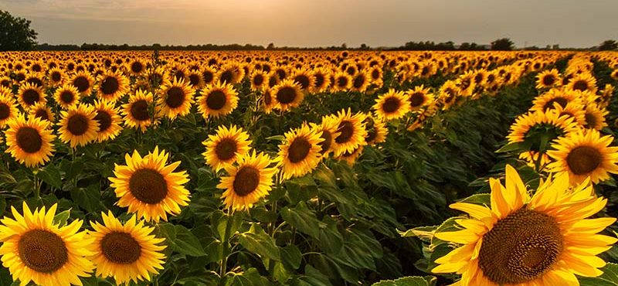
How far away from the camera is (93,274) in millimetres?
2986

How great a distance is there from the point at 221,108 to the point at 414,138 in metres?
2.89

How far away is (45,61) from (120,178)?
19181 mm

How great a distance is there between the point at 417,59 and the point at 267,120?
1396cm

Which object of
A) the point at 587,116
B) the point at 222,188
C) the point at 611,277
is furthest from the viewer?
the point at 587,116

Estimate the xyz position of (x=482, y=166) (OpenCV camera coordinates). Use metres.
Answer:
(3.56, 0.48, 10.09)

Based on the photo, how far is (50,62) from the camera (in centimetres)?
1664

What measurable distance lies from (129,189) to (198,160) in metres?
3.17

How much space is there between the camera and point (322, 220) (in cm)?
467

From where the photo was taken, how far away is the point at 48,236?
7.94 ft

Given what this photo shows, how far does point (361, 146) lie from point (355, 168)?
0.31 m

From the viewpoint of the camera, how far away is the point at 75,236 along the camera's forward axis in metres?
2.39

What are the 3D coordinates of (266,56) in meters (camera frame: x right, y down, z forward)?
(-2.12, -4.34, 24.80)

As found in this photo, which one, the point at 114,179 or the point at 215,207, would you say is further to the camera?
the point at 215,207

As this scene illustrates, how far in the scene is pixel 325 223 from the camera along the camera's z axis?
4453mm

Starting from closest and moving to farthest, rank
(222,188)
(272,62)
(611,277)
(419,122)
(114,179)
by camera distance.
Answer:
(611,277)
(114,179)
(222,188)
(419,122)
(272,62)

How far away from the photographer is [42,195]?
4.85 meters

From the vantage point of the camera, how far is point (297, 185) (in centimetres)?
414

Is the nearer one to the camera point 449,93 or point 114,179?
point 114,179

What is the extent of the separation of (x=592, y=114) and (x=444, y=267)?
18.9ft

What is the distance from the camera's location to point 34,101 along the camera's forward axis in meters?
8.23

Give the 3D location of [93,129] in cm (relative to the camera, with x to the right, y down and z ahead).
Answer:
(-243, -15, 554)

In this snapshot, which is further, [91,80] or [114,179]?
[91,80]
